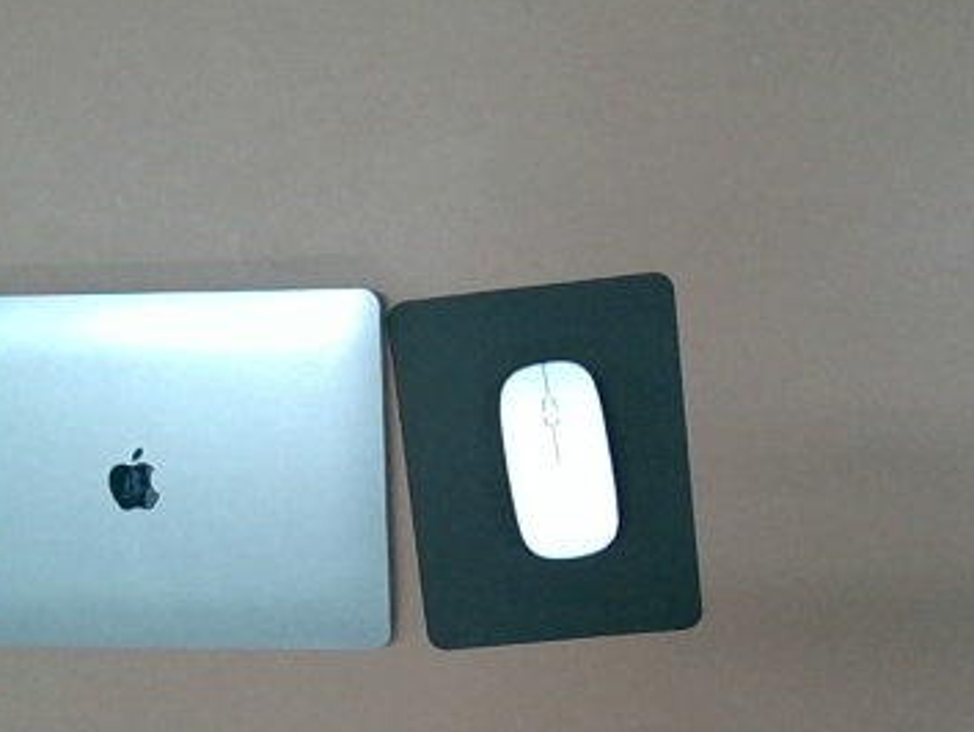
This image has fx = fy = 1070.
Tell me how wide the white mouse is. In cm, please. Just the number. Answer: 5.9
Depth estimate for the laptop, please. In cm, please. Just the number. Answer: 62.8
How long is the white mouse please (cm)? Just the number. Answer: 11.2
